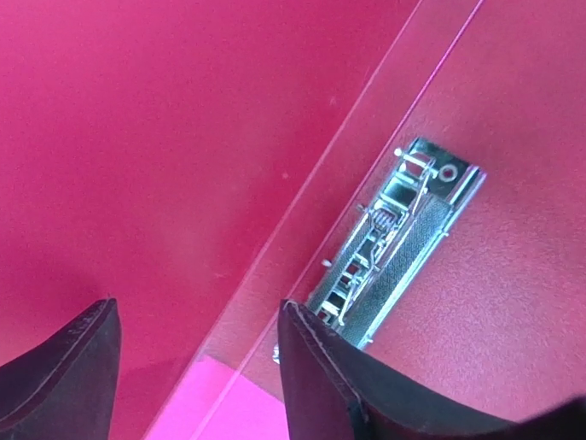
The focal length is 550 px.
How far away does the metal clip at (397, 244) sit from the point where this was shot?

About 0.213 m

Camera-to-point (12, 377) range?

About 0.086 m

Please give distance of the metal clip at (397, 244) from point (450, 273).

About 0.022 m

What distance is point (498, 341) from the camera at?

About 0.215 m

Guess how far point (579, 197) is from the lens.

About 0.208 m

